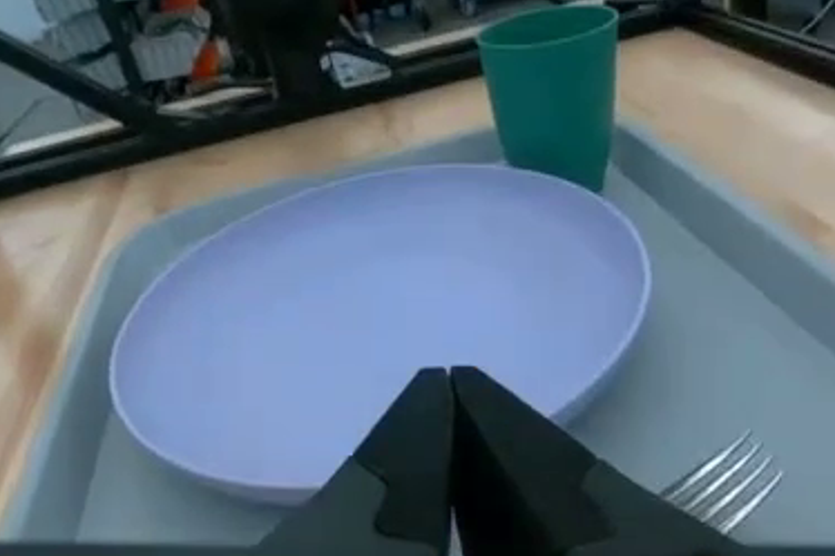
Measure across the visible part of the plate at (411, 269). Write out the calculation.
Physical size ≈ 24.5 cm
Edge pixels: (114, 402), (642, 245)
Size in the image = √((642 - 114)² + (402 - 245)²) = 551 px
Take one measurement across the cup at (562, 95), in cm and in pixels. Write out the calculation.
Physical size ≈ 7.1 cm
Edge pixels: (489, 92), (612, 98)
Size in the image = √((612 - 489)² + (98 - 92)²) = 123 px
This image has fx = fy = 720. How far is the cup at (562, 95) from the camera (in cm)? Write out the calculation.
Distance = focal length · physical size / size in the image = 720 · 7.1 / 123 = 41.6 cm
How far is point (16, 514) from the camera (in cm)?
28.0
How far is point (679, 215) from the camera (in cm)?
40.7
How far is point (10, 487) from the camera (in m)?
0.33
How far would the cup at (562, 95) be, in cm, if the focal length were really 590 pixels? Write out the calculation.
Distance = focal length · physical size / size in the image = 590 · 7.1 / 123 = 34.1 cm
